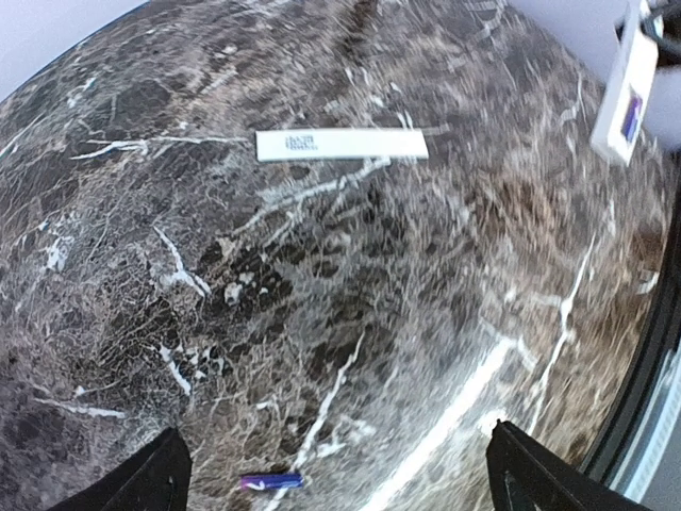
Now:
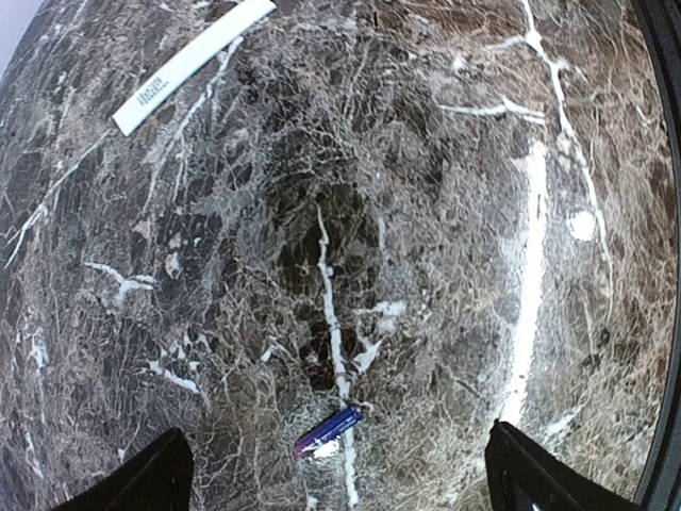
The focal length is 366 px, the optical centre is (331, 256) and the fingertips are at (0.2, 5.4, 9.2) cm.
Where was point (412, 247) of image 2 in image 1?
[403, 398]
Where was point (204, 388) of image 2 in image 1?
[196, 396]
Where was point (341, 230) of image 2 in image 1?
[367, 358]
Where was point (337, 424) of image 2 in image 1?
[280, 481]
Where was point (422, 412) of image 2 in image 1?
[340, 504]
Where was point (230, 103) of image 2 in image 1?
[351, 207]
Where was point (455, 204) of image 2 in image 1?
[446, 388]
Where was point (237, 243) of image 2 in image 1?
[293, 316]
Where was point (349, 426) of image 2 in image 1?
[287, 486]
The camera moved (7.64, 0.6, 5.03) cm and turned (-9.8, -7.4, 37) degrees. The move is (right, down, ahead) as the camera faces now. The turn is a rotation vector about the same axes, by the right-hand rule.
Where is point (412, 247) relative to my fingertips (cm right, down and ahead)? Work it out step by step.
Same point in image 1: (403, 398)
Lens distortion: too large to triangulate
Depth by eye ≈ 19.5 cm
Right of the camera = (x - centre x) × depth / focal length = (412 - 331) × 19.5 / 366 = 4.3 cm
Down from the camera = (y - centre y) × depth / focal length = (247 - 256) × 19.5 / 366 = -0.5 cm
From the fingertips = (right, down, depth) - fingertips = (4.3, -0.5, 19.5) - (0.2, 5.4, 9.2) = (4.1, -5.9, 10.3) cm
Between the fingers? no
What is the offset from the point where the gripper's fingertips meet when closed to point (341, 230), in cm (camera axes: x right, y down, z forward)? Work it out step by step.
Same point in image 1: (367, 358)
Lens distortion: small
With the camera's turn undone = (367, 358) rotated by (9.8, 7.4, -37) degrees = (446, 242)
Disparity in x = 446 - 341 = 105 px
Pixels from centre = 446 - 331 = 115 px
Depth = (focal length × move right - pixels from centre × move ahead) / disparity = (366 × 7.64 - 115 × 5.03) / 105 = (2796.24 - 578.45) / 105 = 2217.79 / 105 = 21.1 cm
Right of the camera = (x - centre x) × depth / focal length = (341 - 331) × 21.1 / 366 = 0.6 cm
Down from the camera = (y - centre y) × depth / focal length = (230 - 256) × 21.1 / 366 = -1.5 cm
From the fingertips = (right, down, depth) - fingertips = (0.6, -1.5, 21.1) - (0.2, 5.4, 9.2) = (0.4, -6.9, 11.9) cm
Between the fingers? no
